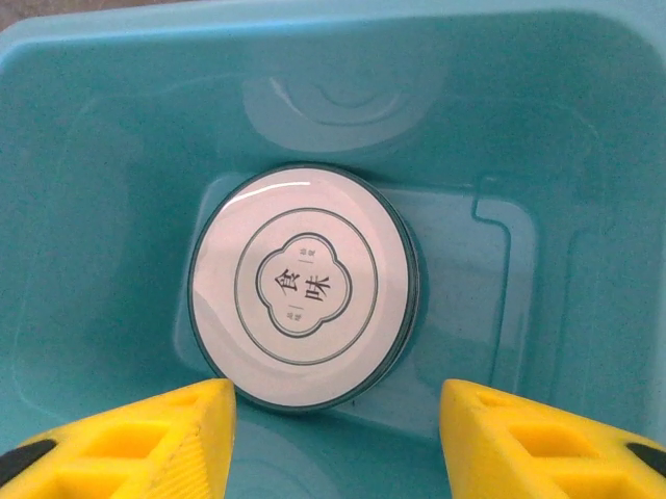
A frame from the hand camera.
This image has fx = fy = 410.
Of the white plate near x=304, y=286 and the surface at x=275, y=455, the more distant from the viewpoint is the white plate near x=304, y=286.
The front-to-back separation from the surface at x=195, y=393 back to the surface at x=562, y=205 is one hundred forty-eight millimetres.
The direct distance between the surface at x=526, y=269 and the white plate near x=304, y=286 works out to one hundred fifty-seven millimetres.
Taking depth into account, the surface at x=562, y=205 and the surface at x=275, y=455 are two hundred twenty millimetres apart.
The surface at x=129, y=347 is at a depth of three hundred seventeen millimetres.
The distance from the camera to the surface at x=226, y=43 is one hundred seventy-four millimetres.
